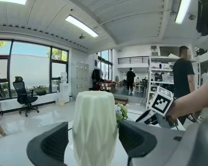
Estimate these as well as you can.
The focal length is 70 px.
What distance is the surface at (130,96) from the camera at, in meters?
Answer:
3.086 meters
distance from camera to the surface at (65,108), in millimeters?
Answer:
2003 millimeters
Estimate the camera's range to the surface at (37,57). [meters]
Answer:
1.904 meters
